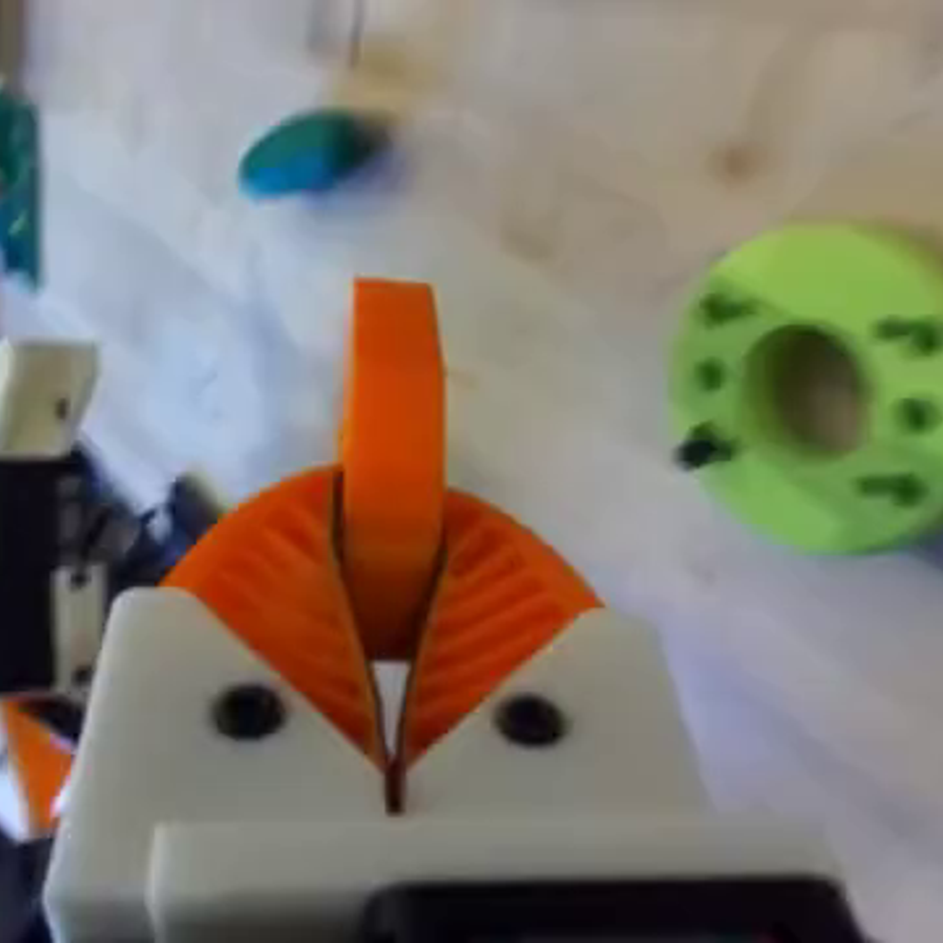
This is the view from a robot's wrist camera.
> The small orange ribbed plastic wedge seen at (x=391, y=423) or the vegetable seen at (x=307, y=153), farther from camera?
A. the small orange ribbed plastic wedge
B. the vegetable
B
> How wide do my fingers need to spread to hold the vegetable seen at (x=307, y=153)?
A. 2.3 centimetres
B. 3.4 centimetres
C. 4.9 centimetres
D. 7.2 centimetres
B
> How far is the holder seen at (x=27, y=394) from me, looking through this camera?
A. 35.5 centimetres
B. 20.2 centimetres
A
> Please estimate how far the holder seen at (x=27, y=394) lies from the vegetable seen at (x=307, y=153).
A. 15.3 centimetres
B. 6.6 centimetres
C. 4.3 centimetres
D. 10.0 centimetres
A
